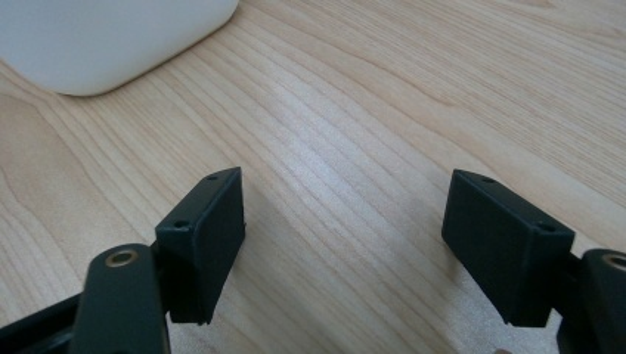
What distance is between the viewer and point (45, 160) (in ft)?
0.39

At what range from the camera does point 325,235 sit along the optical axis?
106 mm

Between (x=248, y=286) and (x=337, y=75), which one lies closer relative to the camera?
(x=248, y=286)

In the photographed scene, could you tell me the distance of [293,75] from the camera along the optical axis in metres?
0.14

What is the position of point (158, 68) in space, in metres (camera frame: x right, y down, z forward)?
(-0.069, -0.049, 0.143)

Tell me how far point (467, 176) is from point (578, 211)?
5.9 centimetres

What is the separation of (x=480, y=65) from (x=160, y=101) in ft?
0.46

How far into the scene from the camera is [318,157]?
120 mm

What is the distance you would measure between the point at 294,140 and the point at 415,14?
0.323ft

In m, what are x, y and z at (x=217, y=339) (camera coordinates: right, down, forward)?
(-0.027, 0.046, 0.090)

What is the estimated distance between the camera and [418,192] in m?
0.11

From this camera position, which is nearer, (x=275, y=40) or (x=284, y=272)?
(x=284, y=272)

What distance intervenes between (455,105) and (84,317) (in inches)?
5.37

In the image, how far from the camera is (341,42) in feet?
0.50

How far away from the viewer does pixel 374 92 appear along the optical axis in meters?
0.14

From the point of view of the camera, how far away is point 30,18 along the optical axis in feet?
0.34

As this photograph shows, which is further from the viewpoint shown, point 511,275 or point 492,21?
point 492,21

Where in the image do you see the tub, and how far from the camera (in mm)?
(104,36), 118 mm
